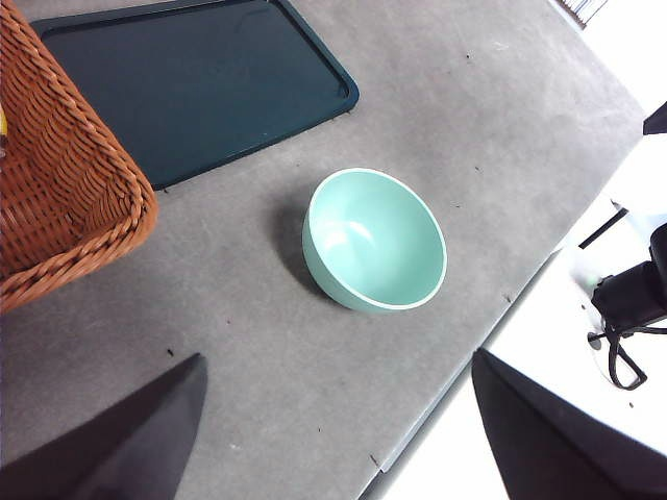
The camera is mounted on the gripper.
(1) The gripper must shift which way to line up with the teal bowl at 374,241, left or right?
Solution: Right
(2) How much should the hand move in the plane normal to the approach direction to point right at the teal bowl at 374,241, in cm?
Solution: 2.8 centimeters right, then 6.7 centimeters down
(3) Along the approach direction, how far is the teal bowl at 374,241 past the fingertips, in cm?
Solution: Approximately 28.9 centimeters
